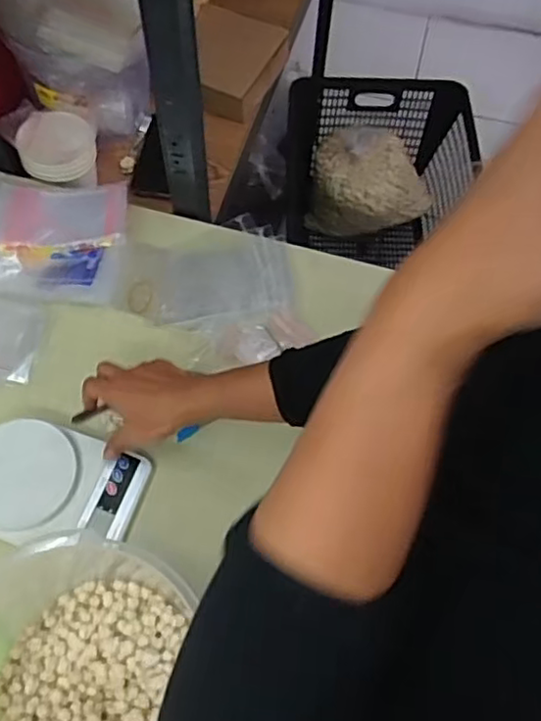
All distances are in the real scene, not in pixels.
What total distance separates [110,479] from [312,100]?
4.160 ft

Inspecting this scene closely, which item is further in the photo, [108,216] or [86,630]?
[108,216]

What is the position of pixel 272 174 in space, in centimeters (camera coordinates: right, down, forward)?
(0.5, -45.0, 155.5)

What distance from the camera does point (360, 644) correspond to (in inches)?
10.14

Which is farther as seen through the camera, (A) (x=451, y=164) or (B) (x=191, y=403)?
(A) (x=451, y=164)

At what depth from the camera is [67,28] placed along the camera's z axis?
78.1 cm

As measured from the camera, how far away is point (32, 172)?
0.875 meters

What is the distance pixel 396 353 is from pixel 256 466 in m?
0.534

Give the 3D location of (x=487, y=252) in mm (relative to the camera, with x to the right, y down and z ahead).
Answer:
(64, -32, 193)

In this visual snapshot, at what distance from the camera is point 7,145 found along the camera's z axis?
0.856 metres

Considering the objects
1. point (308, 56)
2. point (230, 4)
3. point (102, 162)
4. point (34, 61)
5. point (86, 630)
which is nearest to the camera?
point (86, 630)

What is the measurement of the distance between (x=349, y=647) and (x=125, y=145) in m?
0.904

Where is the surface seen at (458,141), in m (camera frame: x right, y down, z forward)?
(0.477, -0.558, 1.653)

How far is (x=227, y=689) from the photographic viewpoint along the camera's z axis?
0.809 ft

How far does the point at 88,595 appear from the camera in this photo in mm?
586

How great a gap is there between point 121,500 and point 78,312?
234 millimetres

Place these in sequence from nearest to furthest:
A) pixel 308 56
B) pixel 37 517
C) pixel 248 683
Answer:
pixel 248 683
pixel 37 517
pixel 308 56

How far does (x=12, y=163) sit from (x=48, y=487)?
0.468 m

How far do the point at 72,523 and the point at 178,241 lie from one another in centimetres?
37.9

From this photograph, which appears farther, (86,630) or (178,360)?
(178,360)

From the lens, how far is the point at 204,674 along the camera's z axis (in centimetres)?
24.9

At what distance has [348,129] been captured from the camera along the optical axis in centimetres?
168.8

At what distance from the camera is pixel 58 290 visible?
778 millimetres
